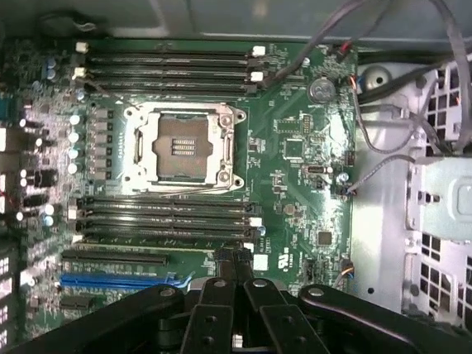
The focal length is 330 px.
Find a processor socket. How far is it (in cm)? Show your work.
Pixel: (179, 143)
Edge pixels: (125, 147), (233, 150)
Size in the image = √((233 - 125)² + (150 - 147)²) = 108 px
Physical size ≈ 9.2 cm
Depth = focal length × physical size / size in the image = 330 × 9.2 / 108 = 28.1 cm
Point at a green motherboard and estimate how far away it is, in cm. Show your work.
Pixel: (130, 118)
Edge pixels: (21, 188), (345, 188)
Size in the image = 345 - 21 = 324 px
Physical size ≈ 27.6 cm
Depth = focal length × physical size / size in the image = 330 × 27.6 / 324 = 28.1 cm
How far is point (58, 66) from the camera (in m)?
0.28
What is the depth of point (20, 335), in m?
0.29
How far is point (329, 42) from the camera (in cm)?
26.9
